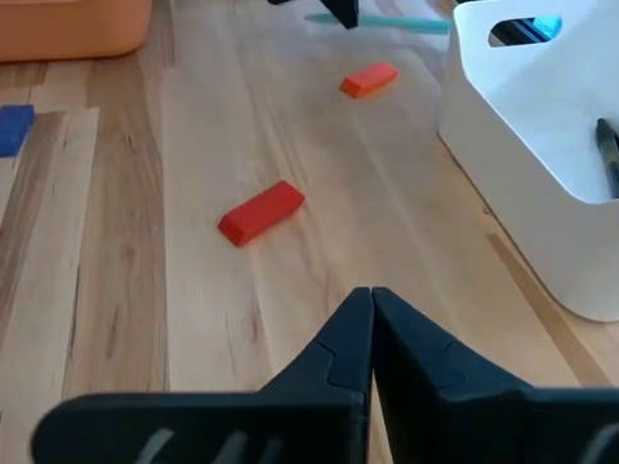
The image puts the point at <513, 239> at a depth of 233 mm.
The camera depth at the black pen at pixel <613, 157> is 266 mm.
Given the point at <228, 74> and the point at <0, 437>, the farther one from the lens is the point at <228, 74>.
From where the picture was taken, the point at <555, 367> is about 186 mm away.
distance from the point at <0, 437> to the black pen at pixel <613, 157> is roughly 363 mm
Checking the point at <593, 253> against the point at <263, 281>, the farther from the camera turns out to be the point at <263, 281>.
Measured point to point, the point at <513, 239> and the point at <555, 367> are 76 mm apart.
